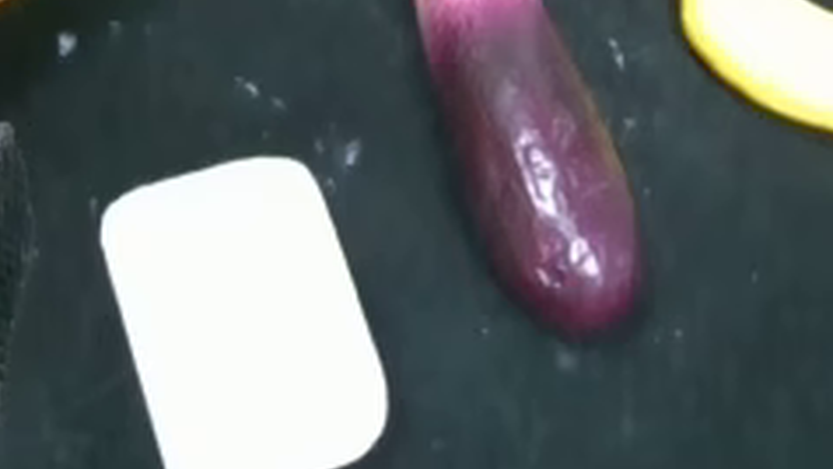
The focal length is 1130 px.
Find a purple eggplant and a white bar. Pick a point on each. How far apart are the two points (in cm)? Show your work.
Purple eggplant: at (519, 134), depth: about 31.7 cm
White bar: at (246, 330), depth: about 29.2 cm
Offset in the image plane: about 9.0 cm
Depth offset = 31.7 - 29.2 = 2.5 cm
Distance = sqrt(offset in the image plane^2 + depth offset^2) = sqrt(9.0^2 + 2.5^2) = 9.3 cm
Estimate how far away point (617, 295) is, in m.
0.309
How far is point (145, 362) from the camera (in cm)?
28.5
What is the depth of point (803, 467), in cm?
33.1
